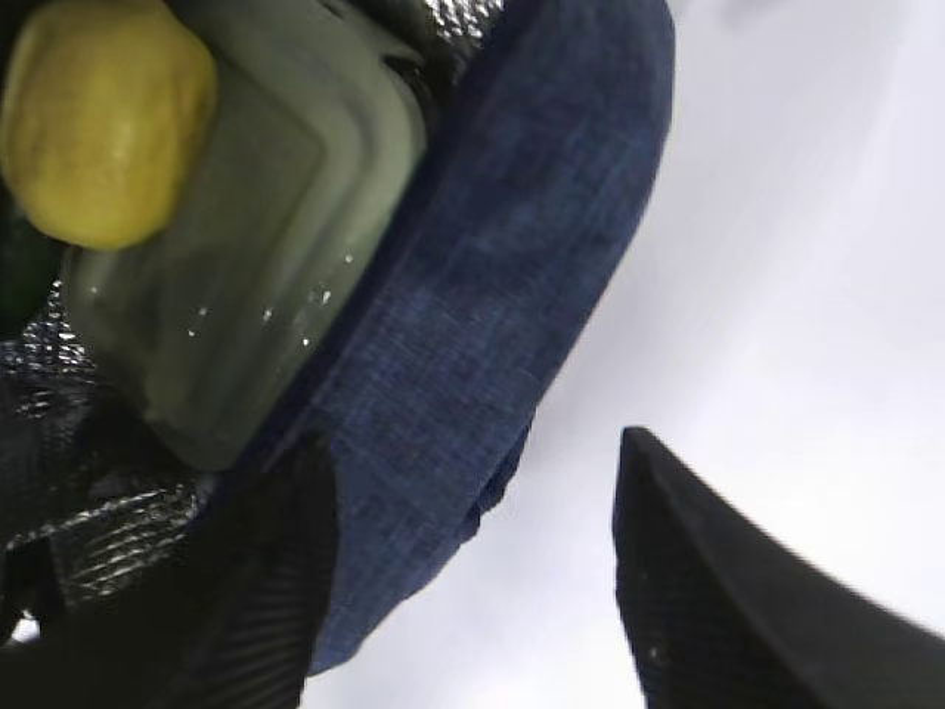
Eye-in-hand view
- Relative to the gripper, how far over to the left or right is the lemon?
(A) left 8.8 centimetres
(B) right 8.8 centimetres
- A
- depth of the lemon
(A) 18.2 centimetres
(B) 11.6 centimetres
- A
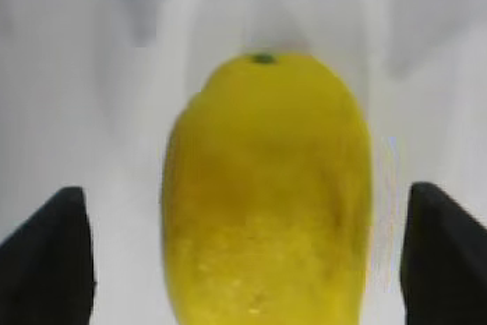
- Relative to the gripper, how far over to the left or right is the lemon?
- Right 0.5 centimetres.
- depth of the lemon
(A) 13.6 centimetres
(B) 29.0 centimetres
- A
